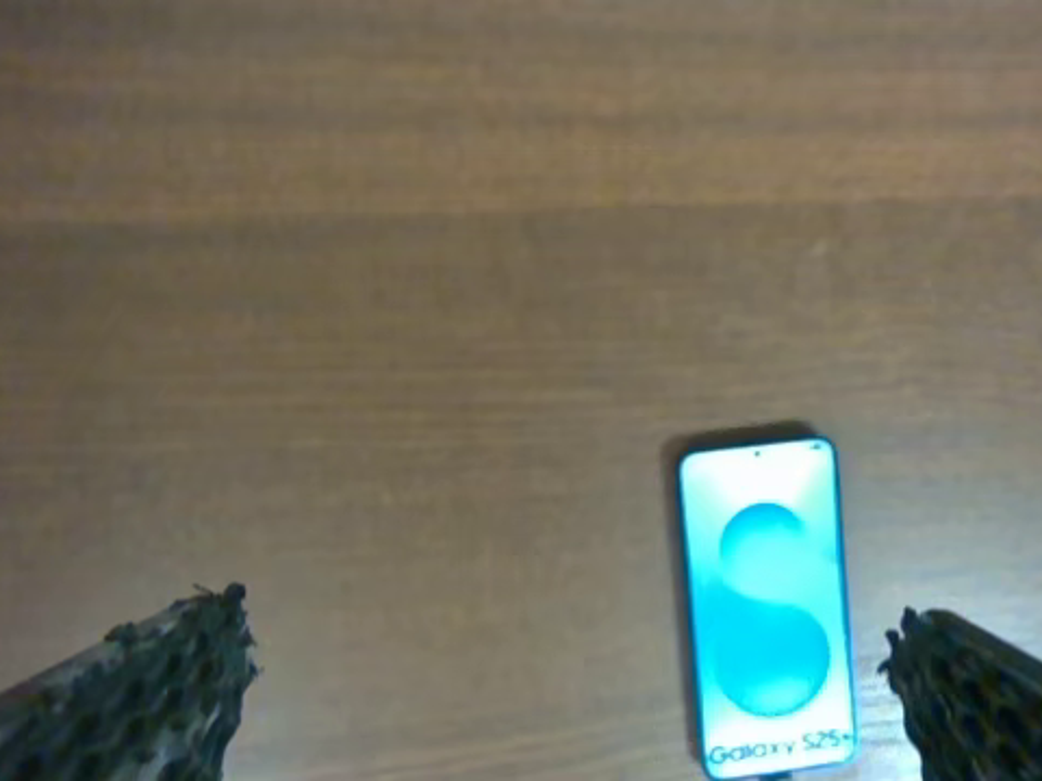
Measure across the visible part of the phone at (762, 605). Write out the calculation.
Actual span ≈ 7.3 cm
Edges: (692, 611), (845, 599)
Apparent span = √((845 - 692)² + (611 - 599)²) = 153 px
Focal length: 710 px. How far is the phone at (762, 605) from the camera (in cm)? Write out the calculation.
Distance = focal length × actual span / apparent span = 710 × 7.3 / 153 = 33.9 cm
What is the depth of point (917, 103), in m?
0.333
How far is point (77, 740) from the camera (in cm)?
6.9
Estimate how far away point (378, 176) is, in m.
0.308
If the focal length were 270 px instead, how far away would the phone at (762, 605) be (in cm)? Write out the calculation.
Distance = focal length × actual span / apparent span = 270 × 7.3 / 153 = 12.9 cm
